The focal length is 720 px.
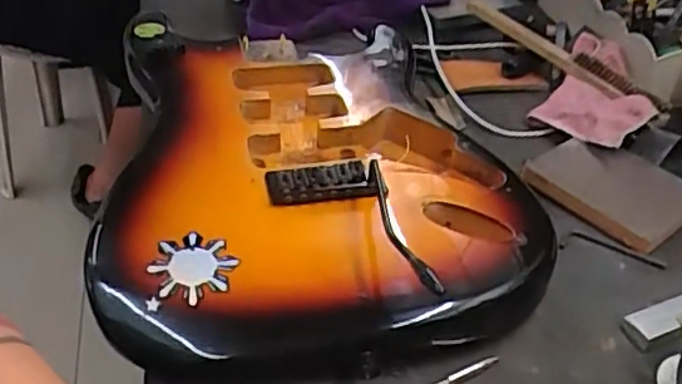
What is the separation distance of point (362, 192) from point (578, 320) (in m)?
0.173

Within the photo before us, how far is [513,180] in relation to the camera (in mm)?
528

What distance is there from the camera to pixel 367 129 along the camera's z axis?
60.2 centimetres

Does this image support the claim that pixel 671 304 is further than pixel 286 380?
Yes

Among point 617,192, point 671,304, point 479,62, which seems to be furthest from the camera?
point 479,62

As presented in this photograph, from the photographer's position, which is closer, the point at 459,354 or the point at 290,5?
the point at 459,354

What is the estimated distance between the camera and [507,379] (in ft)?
1.478

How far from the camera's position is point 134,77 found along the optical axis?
646 millimetres

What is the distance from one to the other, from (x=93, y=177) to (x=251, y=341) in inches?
50.14

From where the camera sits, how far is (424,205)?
0.505 meters

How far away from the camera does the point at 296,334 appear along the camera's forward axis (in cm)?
43.0

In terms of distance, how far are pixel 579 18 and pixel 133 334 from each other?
616 mm

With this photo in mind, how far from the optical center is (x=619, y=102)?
2.116 ft

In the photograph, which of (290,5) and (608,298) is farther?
(290,5)

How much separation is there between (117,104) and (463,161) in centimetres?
108.2

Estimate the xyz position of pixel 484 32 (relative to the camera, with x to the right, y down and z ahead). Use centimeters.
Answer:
(15.8, -17.6, 78.9)

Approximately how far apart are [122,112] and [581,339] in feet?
3.972

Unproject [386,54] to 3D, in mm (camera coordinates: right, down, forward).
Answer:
(48, -144, 755)

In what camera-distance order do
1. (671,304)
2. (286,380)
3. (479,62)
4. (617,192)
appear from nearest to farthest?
1. (286,380)
2. (671,304)
3. (617,192)
4. (479,62)

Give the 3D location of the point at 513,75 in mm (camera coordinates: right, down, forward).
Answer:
(180, -121, 748)

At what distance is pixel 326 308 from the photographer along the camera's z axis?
17.14 inches

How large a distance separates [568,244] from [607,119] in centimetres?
15.0

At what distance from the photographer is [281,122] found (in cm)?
61.5
